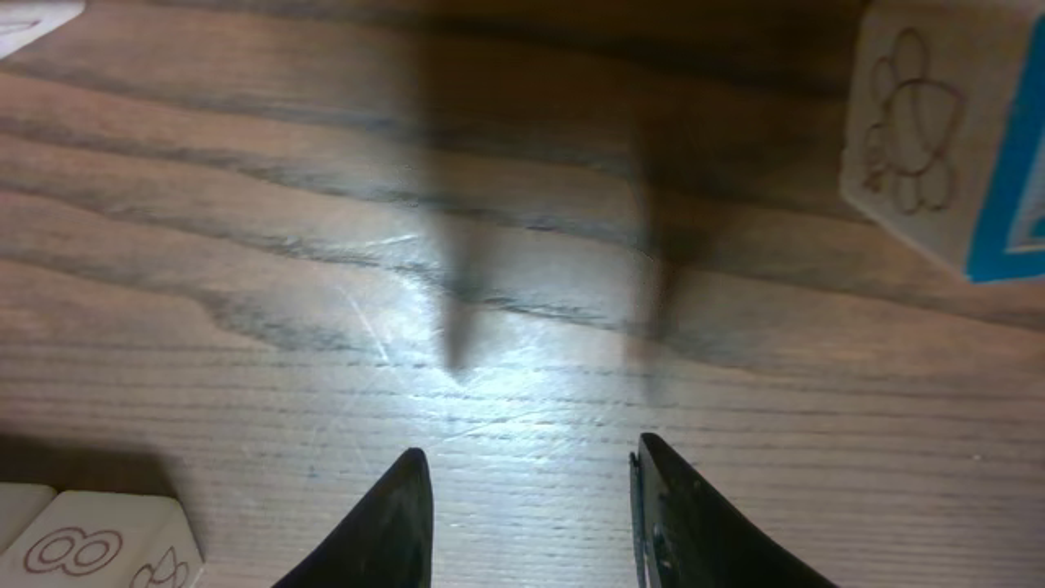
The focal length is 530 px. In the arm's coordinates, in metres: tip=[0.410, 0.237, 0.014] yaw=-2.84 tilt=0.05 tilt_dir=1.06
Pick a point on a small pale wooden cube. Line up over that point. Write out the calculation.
Small pale wooden cube: at (106, 539)
Where the gripper would land: (521, 408)
Gap right in the image ~ -0.098 m
Gap up in the image ~ -0.035 m
Image right, in the arm's axes = (cos(yaw), sin(yaw)) = (cos(-2.84), sin(-2.84)) = (-0.955, -0.297)
Image up, in the arm's axes = (-sin(yaw), cos(yaw)) = (0.297, -0.955)
Move = gap right * image right + gap up * image up = -0.098 * (-0.955, -0.297) + (-0.035) * (0.297, -0.955) = (0.083, 0.063) m
Goal = tip + move = (0.410, 0.237) + (0.083, 0.063) = (0.493, 0.300) m
Length of the move = sqrt(0.083**2 + 0.063**2) = 0.104 m
Lined up before moving (within 0.02 m)? 0.104 >= 0.02, so no
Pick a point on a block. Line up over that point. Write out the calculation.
Block: at (944, 124)
Where the gripper would land: (521, 408)
Gap right in the image ~ 0.050 m
Gap up in the image ~ 0.064 m
Image right, in the arm's axes = (cos(yaw), sin(yaw)) = (cos(-2.84), sin(-2.84)) = (-0.955, -0.297)
Image up, in the arm's axes = (-sin(yaw), cos(yaw)) = (0.297, -0.955)
Move = gap right * image right + gap up * image up = 0.050 * (-0.955, -0.297) + 0.064 * (0.297, -0.955) = (-0.029, -0.076) m
Goal = tip + move = (0.410, 0.237) + (-0.029, -0.076) = (0.381, 0.161) m
Length of the move = sqrt((-0.029)**2 + (-0.076)**2) = 0.081 m
Lined up before moving (within 0.02 m)? 0.081 >= 0.02, so no
